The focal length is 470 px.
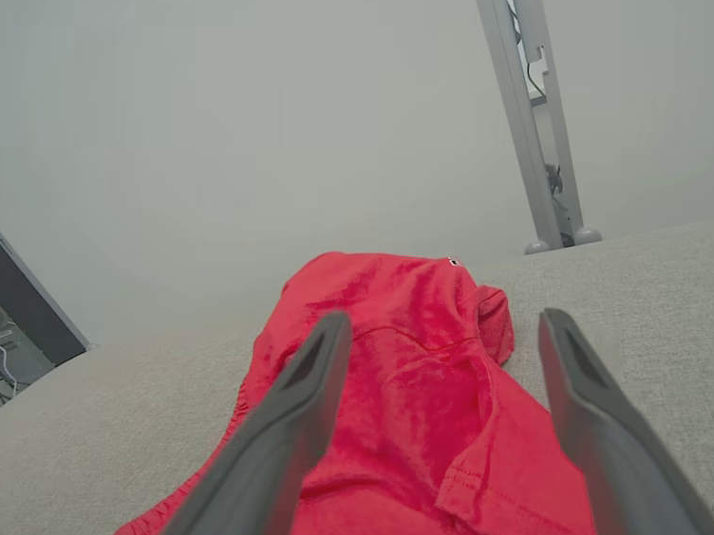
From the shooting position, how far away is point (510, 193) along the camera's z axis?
0.650 m

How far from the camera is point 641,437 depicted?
2.66 inches

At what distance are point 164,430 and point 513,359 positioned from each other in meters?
0.281

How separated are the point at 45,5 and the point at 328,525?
0.866 metres

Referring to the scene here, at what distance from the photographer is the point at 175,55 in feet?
2.421

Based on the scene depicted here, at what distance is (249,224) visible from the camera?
0.828 m

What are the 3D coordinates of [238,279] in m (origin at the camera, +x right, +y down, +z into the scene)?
(-0.209, 0.023, 0.893)

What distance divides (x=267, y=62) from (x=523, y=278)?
51.4 centimetres

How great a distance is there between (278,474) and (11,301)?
1.611m

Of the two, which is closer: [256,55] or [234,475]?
[234,475]

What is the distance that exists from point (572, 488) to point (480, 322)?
11.9 centimetres

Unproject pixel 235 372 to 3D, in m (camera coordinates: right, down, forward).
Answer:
(-0.103, 0.091, 0.424)

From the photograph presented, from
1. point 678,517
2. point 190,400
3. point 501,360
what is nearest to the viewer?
point 678,517

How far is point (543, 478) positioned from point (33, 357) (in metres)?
1.598

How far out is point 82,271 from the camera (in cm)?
101.1

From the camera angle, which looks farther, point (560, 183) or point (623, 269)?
point (560, 183)

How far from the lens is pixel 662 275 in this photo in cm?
28.6

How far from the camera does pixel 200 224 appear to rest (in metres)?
0.863

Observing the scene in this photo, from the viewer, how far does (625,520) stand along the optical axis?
0.192 ft

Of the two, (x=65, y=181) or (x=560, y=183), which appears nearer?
(x=560, y=183)

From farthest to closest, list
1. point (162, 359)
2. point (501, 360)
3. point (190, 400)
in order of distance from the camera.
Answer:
point (162, 359) → point (190, 400) → point (501, 360)

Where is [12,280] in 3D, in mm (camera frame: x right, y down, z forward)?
(-920, 37, 1412)

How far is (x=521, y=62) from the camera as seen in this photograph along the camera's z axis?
587mm
